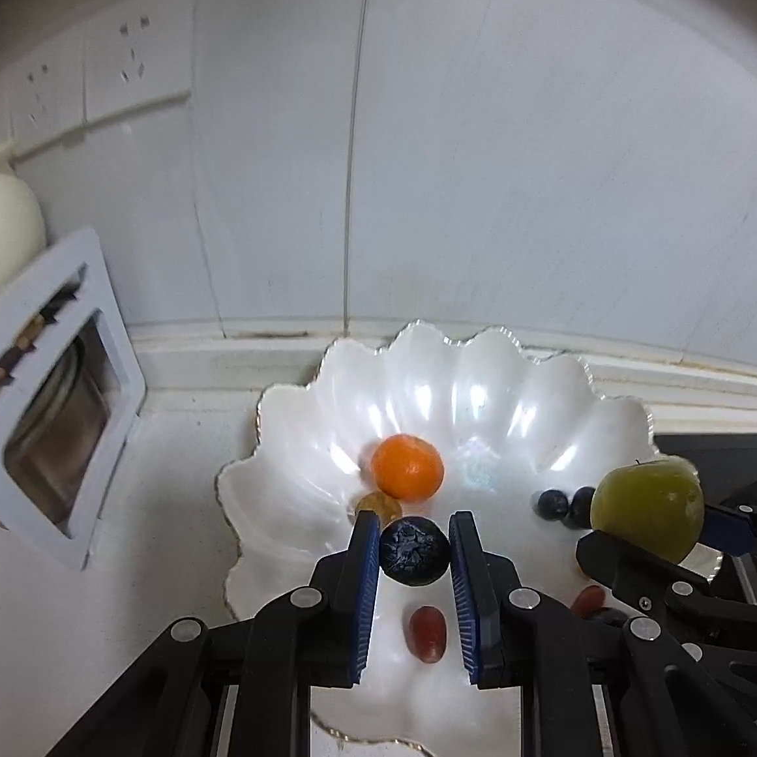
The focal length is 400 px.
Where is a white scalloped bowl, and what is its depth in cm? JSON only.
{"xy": [302, 473], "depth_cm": 22.8}
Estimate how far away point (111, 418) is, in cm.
25.2
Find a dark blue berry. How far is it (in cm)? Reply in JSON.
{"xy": [415, 552], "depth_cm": 11.0}
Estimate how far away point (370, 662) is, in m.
0.172
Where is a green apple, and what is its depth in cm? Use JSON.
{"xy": [646, 508], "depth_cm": 12.5}
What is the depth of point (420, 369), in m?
0.287
